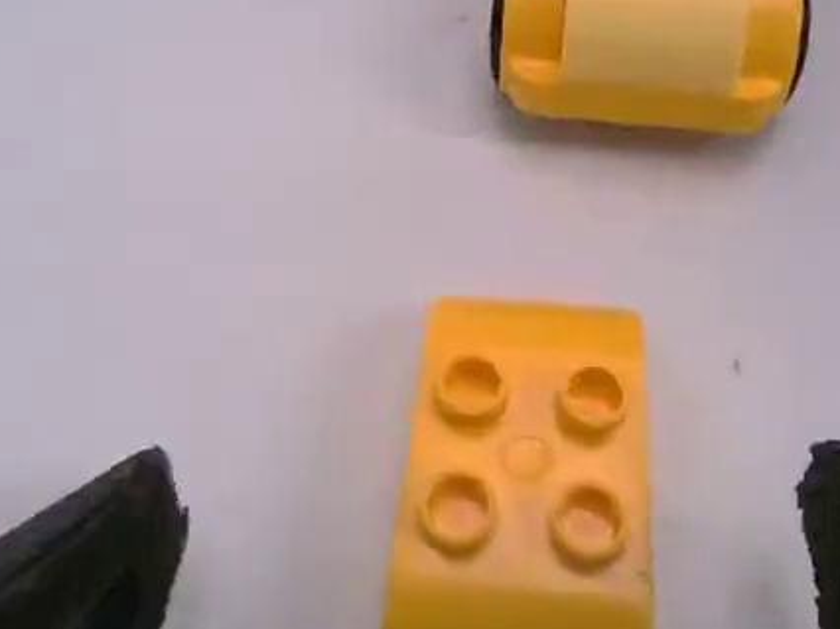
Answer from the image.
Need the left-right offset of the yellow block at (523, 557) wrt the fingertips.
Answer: 0.3 cm to the right
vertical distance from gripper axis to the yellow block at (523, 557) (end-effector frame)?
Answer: 0.4 cm down
